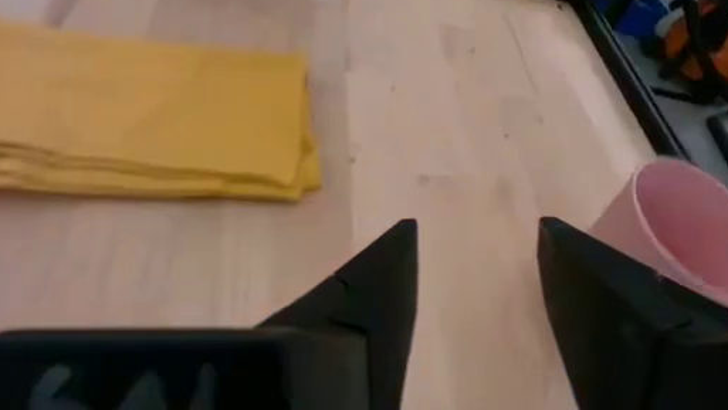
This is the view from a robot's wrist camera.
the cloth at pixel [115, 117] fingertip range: 9.6 inches.
